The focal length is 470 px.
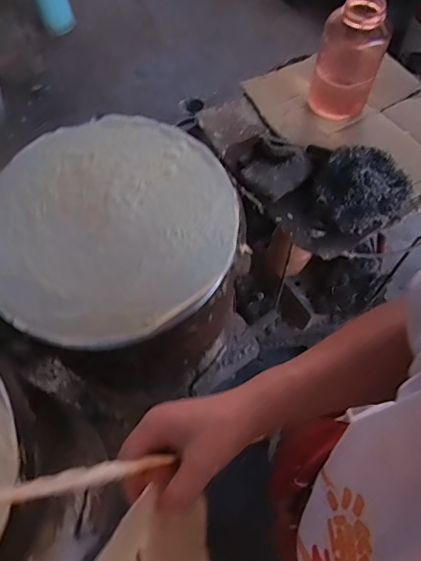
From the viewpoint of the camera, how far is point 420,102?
856 millimetres

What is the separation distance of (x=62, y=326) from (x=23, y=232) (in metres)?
0.16

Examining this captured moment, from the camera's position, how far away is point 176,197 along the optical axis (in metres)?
0.69

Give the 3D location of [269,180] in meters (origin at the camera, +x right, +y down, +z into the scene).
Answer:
(0.102, -0.176, 0.829)

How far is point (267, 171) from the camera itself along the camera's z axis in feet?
2.73

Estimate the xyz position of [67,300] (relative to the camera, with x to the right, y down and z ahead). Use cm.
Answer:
(-19.0, 2.6, 62.2)

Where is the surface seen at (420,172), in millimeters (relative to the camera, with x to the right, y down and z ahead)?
(386, -200, 879)

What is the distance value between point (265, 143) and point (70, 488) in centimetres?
70.4

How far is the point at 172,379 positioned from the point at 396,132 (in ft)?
2.04

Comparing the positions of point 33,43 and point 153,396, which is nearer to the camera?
point 153,396

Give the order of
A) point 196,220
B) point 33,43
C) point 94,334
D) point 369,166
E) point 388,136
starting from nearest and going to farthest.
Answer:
point 94,334
point 196,220
point 369,166
point 388,136
point 33,43

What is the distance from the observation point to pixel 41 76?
6.834ft

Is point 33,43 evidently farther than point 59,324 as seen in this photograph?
Yes

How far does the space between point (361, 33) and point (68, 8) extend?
6.478 ft

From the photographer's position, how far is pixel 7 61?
1953mm

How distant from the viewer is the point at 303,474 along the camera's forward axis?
60.9cm

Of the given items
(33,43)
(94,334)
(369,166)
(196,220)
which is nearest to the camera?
(94,334)

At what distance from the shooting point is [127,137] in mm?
746

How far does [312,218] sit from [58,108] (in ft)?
5.82

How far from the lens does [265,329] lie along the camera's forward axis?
1164 millimetres

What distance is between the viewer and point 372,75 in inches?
34.27

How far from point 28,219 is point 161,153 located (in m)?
0.22
